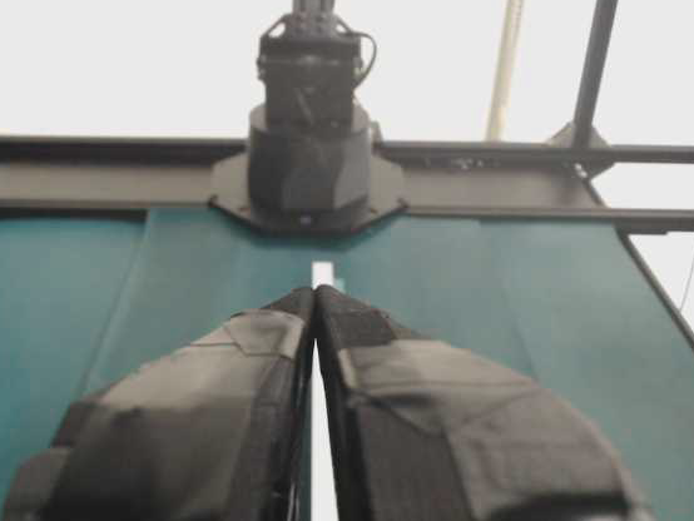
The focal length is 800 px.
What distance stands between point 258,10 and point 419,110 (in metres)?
0.350

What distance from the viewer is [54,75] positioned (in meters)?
1.422

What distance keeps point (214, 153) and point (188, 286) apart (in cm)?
32.5

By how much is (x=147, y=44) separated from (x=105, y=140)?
0.463 meters

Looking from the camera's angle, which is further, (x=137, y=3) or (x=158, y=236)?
(x=137, y=3)

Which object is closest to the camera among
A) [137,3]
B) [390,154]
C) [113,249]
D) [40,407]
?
[40,407]

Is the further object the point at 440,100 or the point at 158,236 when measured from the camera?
the point at 440,100

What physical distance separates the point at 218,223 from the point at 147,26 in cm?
69.4

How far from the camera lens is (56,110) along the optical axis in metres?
1.457

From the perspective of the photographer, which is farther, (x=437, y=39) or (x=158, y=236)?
(x=437, y=39)

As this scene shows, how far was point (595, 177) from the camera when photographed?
1.014 meters

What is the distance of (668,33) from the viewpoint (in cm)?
139.1

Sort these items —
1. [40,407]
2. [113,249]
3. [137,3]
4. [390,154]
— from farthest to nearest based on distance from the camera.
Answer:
[137,3]
[390,154]
[113,249]
[40,407]

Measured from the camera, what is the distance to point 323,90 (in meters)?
0.793

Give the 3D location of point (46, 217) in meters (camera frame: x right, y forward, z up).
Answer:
(-0.317, 0.831, 0.046)

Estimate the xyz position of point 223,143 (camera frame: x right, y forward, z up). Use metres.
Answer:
(-0.155, 1.000, 0.148)

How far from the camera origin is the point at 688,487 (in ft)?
1.722

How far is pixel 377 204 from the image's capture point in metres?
0.859

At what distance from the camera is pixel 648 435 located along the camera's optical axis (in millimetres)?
568

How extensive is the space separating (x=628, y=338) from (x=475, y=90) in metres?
0.893

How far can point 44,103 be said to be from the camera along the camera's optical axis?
4.759 ft

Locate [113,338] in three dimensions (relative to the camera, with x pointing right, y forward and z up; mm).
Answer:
(-190, 643, -64)

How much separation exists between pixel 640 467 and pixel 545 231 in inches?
13.46
